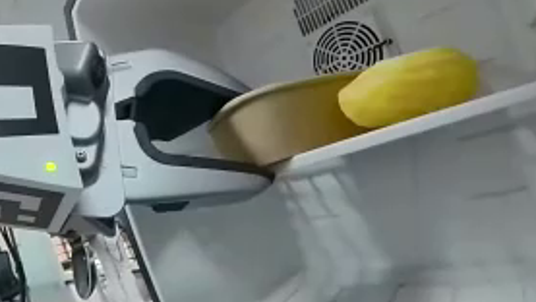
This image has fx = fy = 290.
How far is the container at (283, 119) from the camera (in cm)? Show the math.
Physical size ≈ 4.8 cm
Edge pixels: (280, 84), (301, 154)
Size in pixels = sqrt((301 - 280)^2 + (154 - 84)^2) = 73 px
Depth = focal length * physical size / size in pixels = 290 * 4.8 / 73 = 19.1 cm
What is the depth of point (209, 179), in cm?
17.4
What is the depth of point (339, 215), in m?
0.376
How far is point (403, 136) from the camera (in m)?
0.140
